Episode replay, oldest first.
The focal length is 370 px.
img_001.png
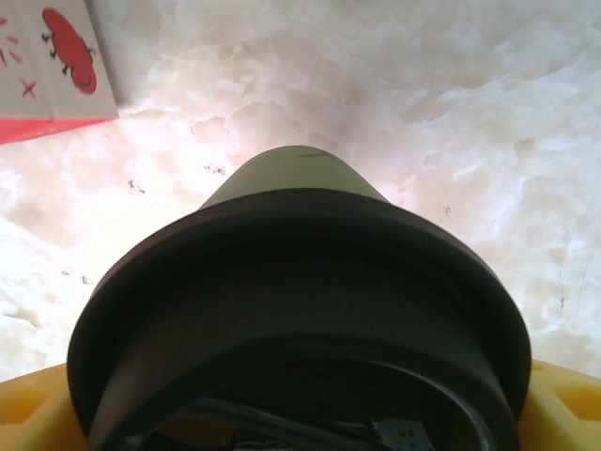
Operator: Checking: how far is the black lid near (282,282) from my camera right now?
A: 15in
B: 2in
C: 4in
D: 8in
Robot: B
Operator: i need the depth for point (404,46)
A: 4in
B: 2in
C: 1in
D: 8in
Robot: D
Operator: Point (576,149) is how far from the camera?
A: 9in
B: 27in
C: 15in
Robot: A
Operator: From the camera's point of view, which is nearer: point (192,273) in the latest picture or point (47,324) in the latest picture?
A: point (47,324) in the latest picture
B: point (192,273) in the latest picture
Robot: B
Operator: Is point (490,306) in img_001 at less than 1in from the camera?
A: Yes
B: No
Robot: B
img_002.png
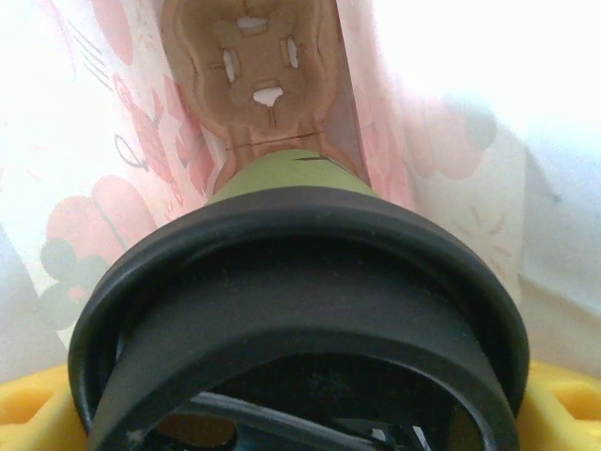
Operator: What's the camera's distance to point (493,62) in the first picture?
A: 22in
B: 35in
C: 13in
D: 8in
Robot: D
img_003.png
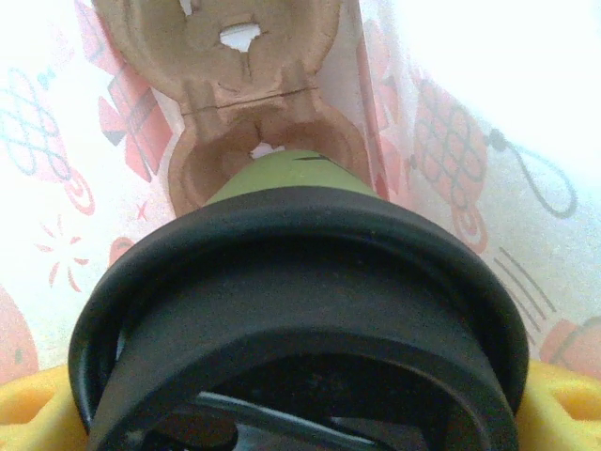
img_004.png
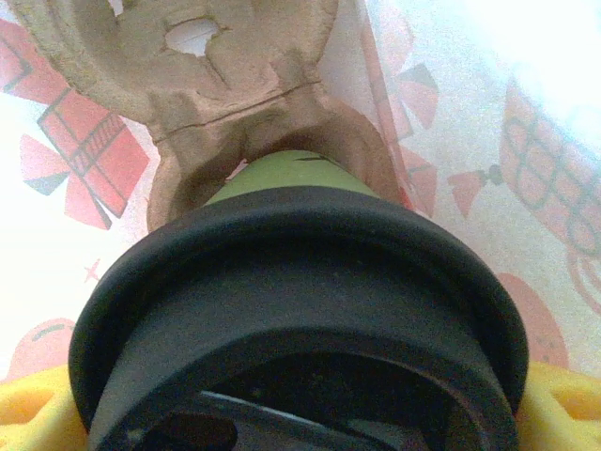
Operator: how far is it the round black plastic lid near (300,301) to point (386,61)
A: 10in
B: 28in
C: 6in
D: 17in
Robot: C
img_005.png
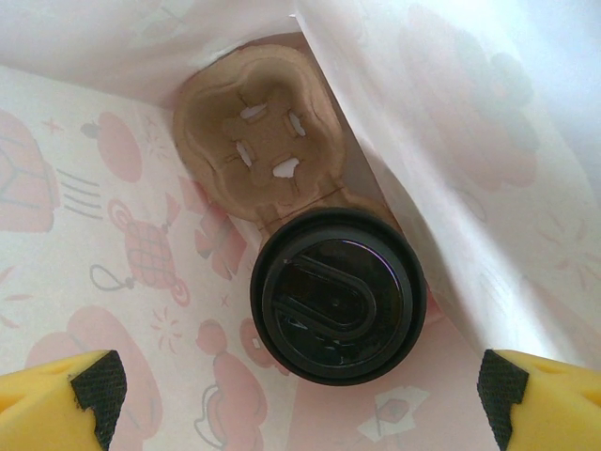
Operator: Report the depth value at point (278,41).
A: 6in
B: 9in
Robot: B
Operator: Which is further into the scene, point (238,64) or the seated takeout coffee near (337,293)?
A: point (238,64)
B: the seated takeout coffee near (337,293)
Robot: A
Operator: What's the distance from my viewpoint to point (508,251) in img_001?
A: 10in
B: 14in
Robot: A
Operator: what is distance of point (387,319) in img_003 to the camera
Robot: 2in
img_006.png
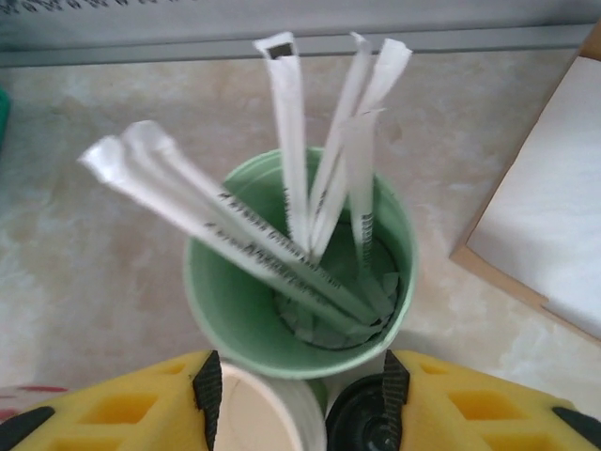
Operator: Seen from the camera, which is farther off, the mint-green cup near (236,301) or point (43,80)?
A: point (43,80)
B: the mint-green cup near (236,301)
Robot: A
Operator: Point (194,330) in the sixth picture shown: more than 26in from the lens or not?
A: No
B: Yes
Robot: A
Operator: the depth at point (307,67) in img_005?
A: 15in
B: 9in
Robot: B
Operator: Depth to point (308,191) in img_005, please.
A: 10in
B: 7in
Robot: A
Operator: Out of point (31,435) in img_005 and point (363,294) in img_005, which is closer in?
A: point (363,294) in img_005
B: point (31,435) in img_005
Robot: B
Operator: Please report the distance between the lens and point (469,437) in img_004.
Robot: 2in
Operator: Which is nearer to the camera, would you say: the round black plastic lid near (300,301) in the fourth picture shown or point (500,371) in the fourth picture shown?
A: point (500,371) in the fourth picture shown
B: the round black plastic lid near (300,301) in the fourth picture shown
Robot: B
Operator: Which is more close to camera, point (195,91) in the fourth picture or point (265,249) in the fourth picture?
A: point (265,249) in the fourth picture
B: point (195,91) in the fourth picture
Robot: A
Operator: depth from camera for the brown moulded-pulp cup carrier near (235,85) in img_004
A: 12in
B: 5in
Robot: B
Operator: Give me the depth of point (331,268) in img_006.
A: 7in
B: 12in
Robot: B
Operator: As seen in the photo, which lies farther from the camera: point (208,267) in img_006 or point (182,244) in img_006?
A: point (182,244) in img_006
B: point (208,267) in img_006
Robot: A
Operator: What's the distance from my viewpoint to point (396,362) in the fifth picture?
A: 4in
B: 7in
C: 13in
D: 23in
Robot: B
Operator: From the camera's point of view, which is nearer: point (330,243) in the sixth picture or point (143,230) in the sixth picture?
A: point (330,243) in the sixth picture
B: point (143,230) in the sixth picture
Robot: A
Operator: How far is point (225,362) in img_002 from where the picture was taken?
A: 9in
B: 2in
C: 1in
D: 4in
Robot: B
